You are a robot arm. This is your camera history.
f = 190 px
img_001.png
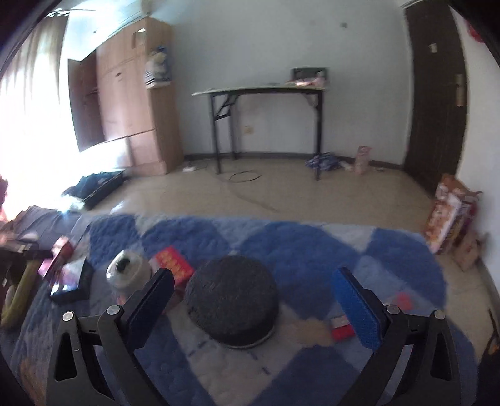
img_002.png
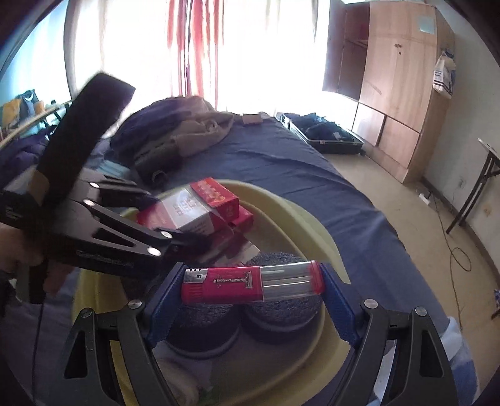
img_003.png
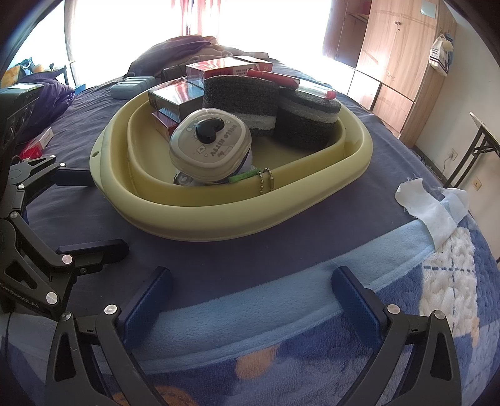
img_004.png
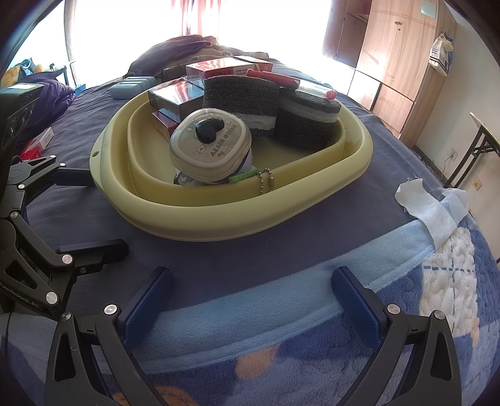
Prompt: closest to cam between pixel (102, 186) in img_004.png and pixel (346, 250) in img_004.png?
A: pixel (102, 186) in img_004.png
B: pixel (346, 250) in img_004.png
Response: A

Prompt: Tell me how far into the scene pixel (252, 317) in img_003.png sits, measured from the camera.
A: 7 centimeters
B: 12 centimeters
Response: B

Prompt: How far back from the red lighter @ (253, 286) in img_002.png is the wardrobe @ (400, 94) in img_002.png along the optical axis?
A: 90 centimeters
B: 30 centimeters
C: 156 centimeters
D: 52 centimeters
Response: A

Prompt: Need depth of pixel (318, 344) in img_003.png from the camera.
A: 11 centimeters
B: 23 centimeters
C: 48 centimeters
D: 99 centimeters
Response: A

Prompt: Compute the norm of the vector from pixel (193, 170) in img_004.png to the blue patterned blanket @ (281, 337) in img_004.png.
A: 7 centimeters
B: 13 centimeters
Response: B

